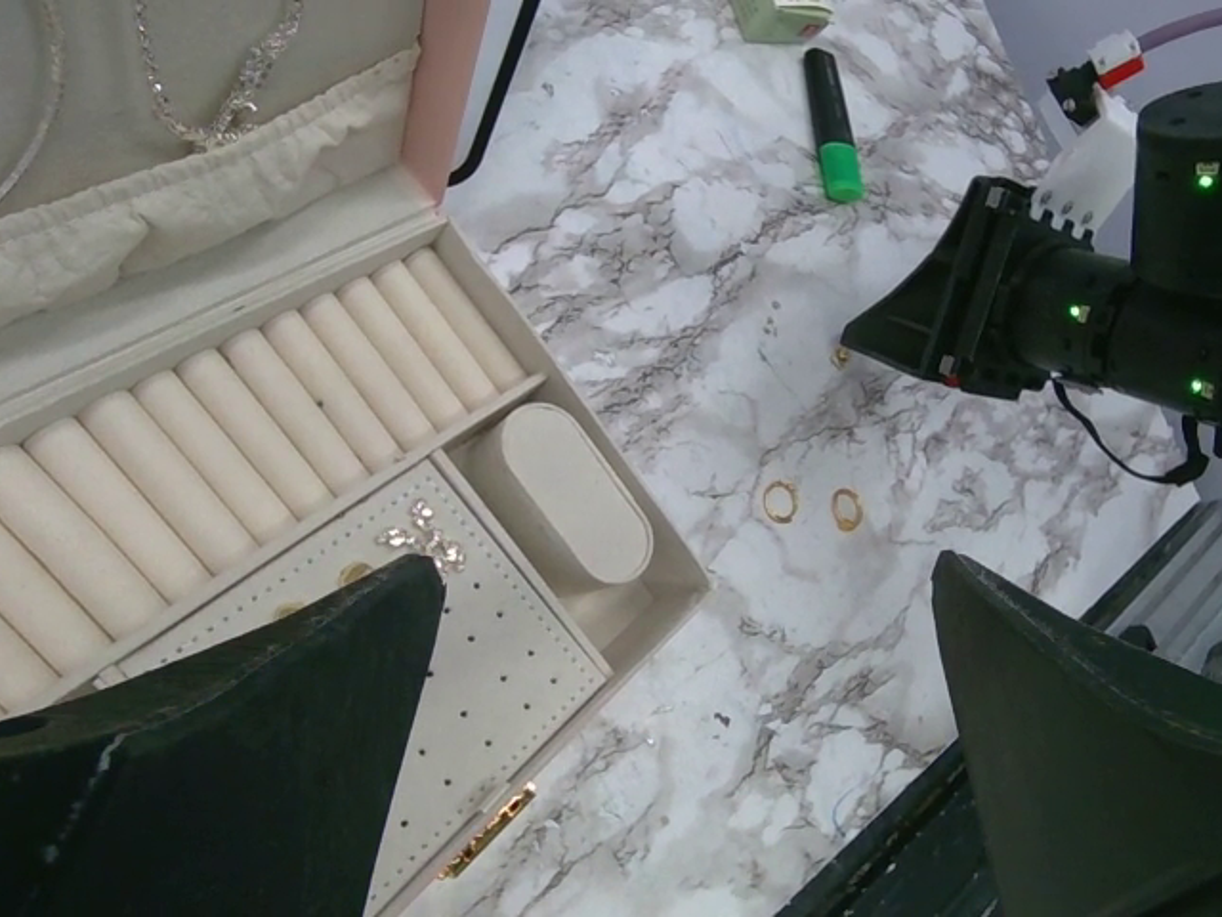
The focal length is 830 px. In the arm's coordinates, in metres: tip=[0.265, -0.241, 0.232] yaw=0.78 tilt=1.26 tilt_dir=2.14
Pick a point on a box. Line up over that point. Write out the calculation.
Box: pixel (140, 287)
Going straight down, the gripper lands at: (396, 668)
Offset right in the image ≈ -0.100 m
Offset up in the image ≈ 0.092 m
Image right, in the arm's axes = (cos(yaw), sin(yaw)) = (cos(0.78), sin(0.78)) = (0.711, 0.703)
Image up, in the arm's axes = (-sin(yaw), cos(yaw)) = (-0.703, 0.711)
Move = offset right × image right + offset up × image up = -0.100 × (0.711, 0.703) + 0.092 × (-0.703, 0.711) = (-0.136, -0.005) m
Target = tip + move = (0.265, -0.241) + (-0.136, -0.005) = (0.129, -0.246) m
Length of the move = √((-0.136)² + (-0.005)²) = 0.136 m
Lined up before the move (within 0.02 m)? 0.136 ≥ 0.02, so no
